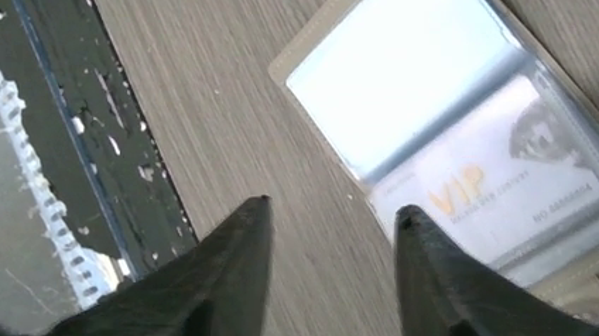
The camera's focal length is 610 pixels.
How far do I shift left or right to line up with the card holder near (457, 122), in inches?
right by 2.0
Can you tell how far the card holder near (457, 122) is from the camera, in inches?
9.8
